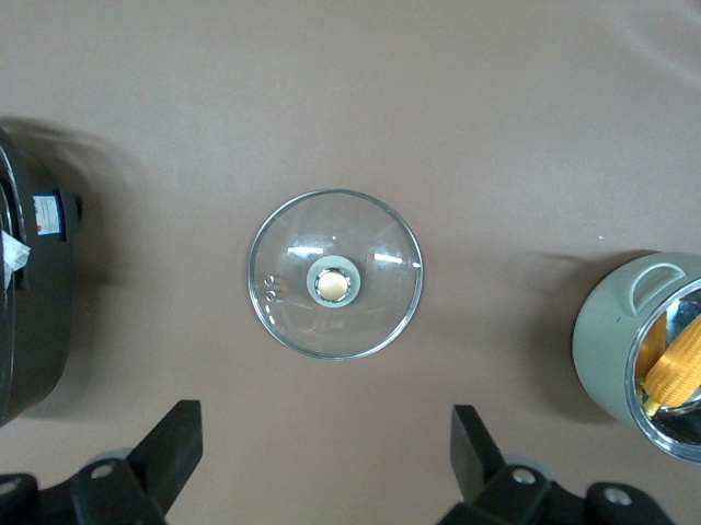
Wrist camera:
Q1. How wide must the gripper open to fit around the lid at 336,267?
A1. 24.1 centimeters.

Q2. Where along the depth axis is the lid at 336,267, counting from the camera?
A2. 54.2 centimeters.

